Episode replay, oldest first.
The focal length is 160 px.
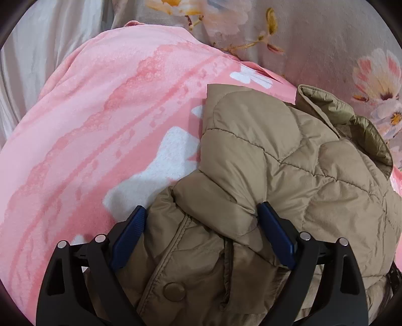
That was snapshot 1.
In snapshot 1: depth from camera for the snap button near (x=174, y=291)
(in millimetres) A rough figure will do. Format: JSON {"estimate_mm": 66}
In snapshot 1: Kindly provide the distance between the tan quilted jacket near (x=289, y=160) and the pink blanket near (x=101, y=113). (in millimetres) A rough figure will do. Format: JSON {"estimate_mm": 240}
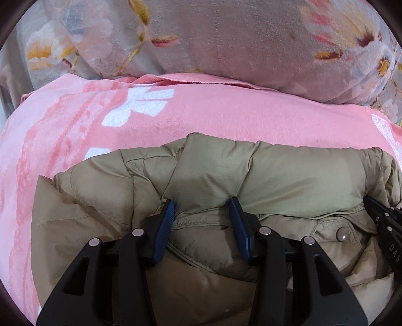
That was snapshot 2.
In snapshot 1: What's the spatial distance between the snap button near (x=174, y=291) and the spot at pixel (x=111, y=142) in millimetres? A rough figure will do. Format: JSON {"estimate_mm": 158}
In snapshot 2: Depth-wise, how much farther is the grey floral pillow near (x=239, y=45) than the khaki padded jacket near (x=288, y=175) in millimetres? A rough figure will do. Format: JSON {"estimate_mm": 74}
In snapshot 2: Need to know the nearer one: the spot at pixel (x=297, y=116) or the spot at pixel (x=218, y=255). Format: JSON {"estimate": "spot at pixel (x=218, y=255)"}
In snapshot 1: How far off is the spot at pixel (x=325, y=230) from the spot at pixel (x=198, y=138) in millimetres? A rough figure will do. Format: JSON {"estimate_mm": 155}
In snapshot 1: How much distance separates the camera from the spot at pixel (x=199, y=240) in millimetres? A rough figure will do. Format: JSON {"estimate_mm": 88}
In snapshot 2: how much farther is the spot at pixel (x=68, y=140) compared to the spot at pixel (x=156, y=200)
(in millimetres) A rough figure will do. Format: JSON {"estimate_mm": 36}
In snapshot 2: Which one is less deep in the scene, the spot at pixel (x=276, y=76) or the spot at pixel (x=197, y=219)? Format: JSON {"estimate": "spot at pixel (x=197, y=219)"}
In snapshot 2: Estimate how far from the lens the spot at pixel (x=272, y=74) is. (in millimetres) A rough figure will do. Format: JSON {"estimate_mm": 213}
